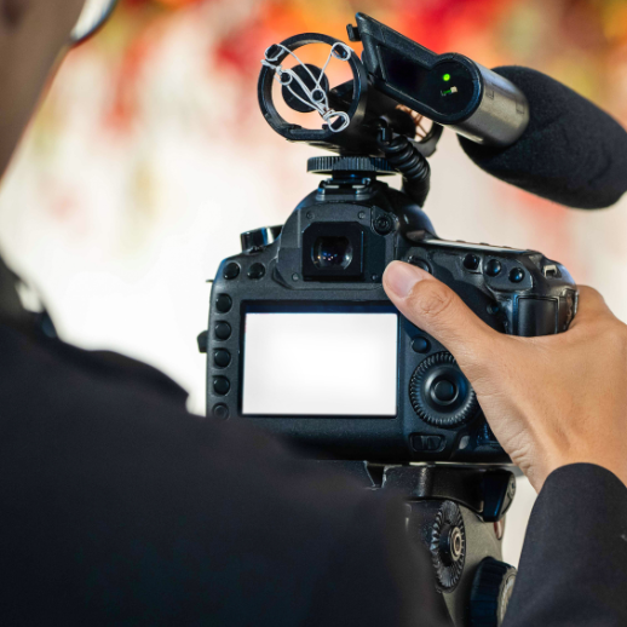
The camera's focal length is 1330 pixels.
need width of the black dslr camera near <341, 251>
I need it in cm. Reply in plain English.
In reality, the black dslr camera near <341, 251> is 13.9 centimetres wide.

